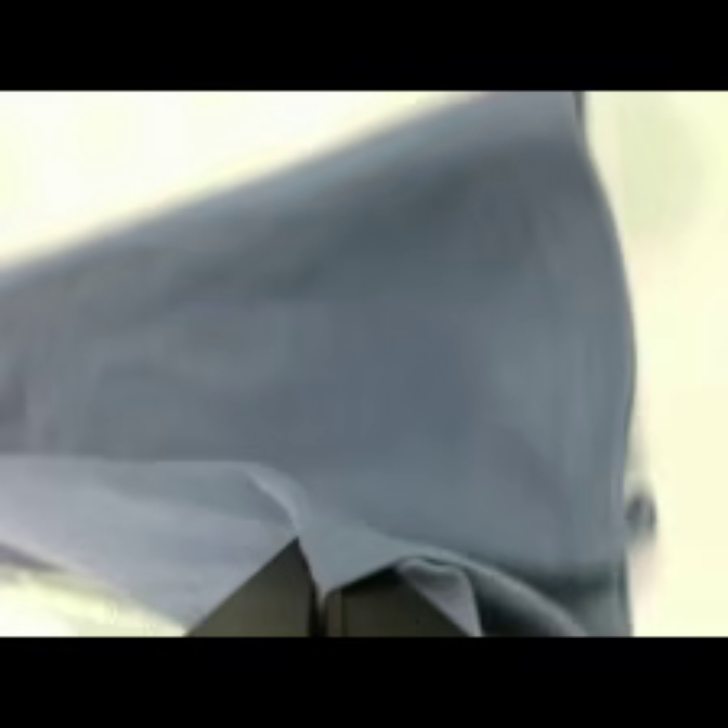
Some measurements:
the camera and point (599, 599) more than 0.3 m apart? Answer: Nope.
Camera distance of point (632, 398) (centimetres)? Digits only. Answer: 21.4
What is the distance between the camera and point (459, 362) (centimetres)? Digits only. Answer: 24.8
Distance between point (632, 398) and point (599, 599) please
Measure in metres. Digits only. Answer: 0.065
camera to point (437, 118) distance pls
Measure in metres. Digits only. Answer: 0.231
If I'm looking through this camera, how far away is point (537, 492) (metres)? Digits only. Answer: 0.240
